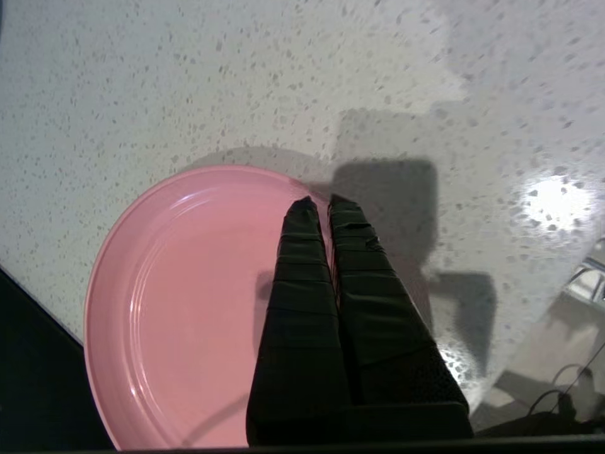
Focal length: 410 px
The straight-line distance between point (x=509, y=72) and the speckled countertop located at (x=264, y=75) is 13.1 centimetres.
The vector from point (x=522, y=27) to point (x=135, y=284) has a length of 24.5 centimetres.
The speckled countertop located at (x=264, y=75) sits 24.5 centimetres from the camera.
